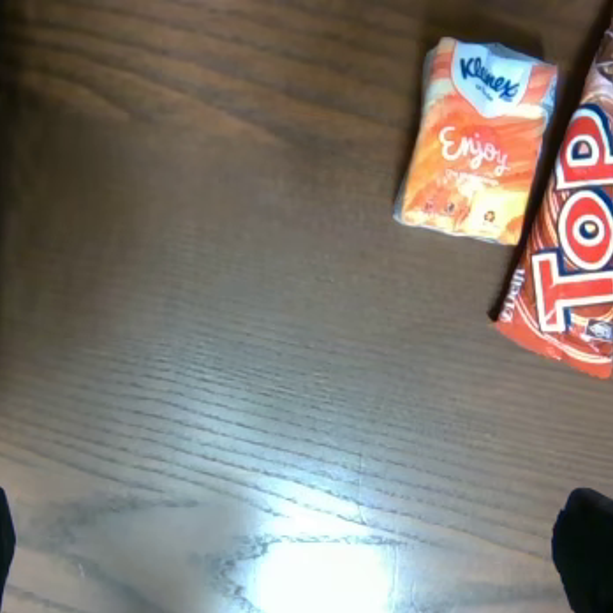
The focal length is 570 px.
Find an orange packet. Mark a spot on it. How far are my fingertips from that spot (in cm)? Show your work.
Where the fingertips would meet: at (274, 520), depth ≈ 9.5 cm
Orange packet: at (488, 85), depth ≈ 22.3 cm
Forward = object depth − fingertip depth = 22.3 − 9.5 = 12.8 cm
Right of the fingertips ≈ 8.3 cm
Down from the fingertips ≈ -12.5 cm
Distance = √(forward² + right² + down²) = √(12.8² + 8.3² + (-12.5)²) = 19.7 cm
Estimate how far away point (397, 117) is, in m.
0.258
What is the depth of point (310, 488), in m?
0.286
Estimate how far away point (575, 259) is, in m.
0.234
